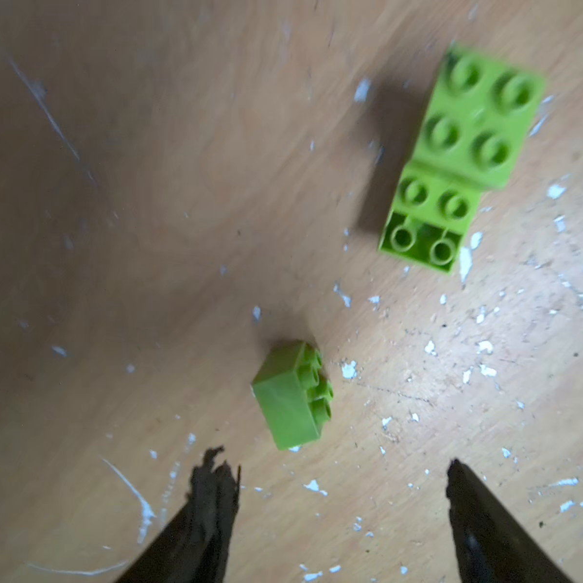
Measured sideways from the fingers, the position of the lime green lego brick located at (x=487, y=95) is 4.8 centimeters right.
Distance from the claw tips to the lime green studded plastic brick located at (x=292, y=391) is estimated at 4.7 centimeters.
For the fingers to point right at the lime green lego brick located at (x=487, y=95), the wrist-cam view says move up.
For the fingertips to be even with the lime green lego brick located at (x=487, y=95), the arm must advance 5.6 centimeters.
